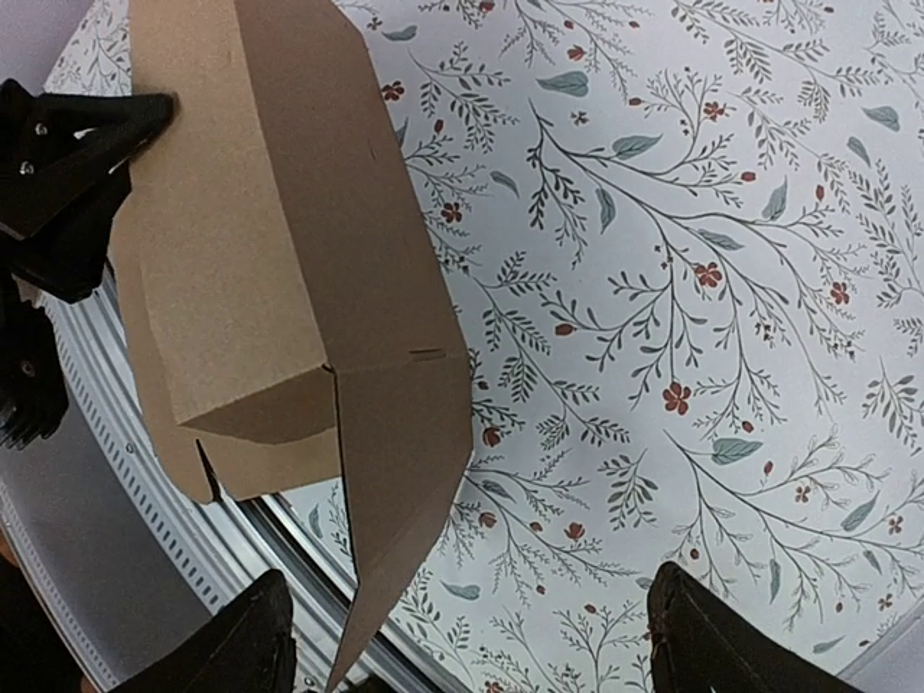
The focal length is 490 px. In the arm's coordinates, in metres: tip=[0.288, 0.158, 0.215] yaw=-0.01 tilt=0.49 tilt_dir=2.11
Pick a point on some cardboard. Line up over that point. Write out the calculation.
Cardboard: at (296, 347)
Where the gripper would land: (560, 423)
Offset right in the image ~ -0.056 m
Offset up in the image ~ 0.052 m
Image right, in the arm's axes = (cos(yaw), sin(yaw)) = (cos(-0.01), sin(-0.01)) = (1.000, -0.010)
Image up, in the arm's axes = (-sin(yaw), cos(yaw)) = (0.010, 1.000)
Move = offset right * image right + offset up * image up = -0.056 * (1.000, -0.010) + 0.052 * (0.010, 1.000) = (-0.055, 0.053) m
Target = tip + move = (0.288, 0.158) + (-0.055, 0.053) = (0.233, 0.211) m
Length of the move = sqrt((-0.055)**2 + 0.053**2) = 0.076 m
Lined up before moving (within 0.02 m)? 0.076 >= 0.02, so no
